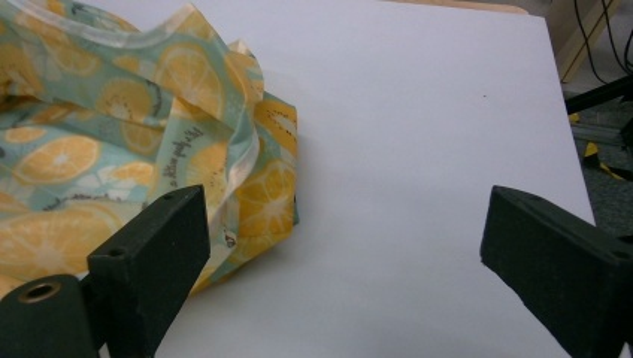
How far are point (x=460, y=331) and point (x=251, y=137) from each other? Report lengths in centimetres. Number only.
=> 12.7
Which one's further back, point (x=397, y=94) or point (x=175, y=52)?
=> point (x=397, y=94)
Need the farther of point (x=251, y=137) and point (x=88, y=166) from the camera.
=> point (x=88, y=166)
In three-dimensional space, how far apart are point (x=88, y=166) and point (x=175, y=52)? Report lengths in centimetres. Number only.
=> 11.2
If I'm looking through this camera, how far away is point (x=287, y=221)? Report lengths in centimetres. Number only.
=> 16.0
Distance of point (x=17, y=230) from the lens? Report lengths in centimetres. Number only.
=> 12.6
What's the camera's distance to point (x=460, y=331)? Report lengths in centimetres. Number only.
=> 14.6
How far apart are point (x=397, y=94) and point (x=17, y=230) in real space, point to point? Report lengths in centimetres. Number only.
=> 24.1
